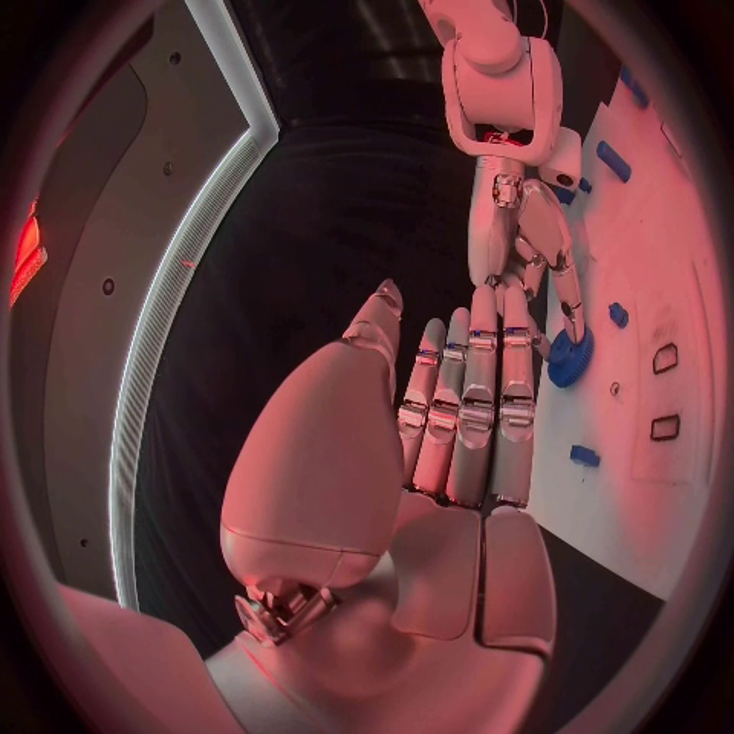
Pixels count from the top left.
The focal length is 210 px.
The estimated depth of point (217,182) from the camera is 84.2 cm.
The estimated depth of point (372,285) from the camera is 68.2 cm.
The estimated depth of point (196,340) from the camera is 74.9 cm.
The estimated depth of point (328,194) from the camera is 82.2 cm.
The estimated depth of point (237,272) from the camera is 79.5 cm.
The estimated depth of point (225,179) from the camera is 87.8 cm.
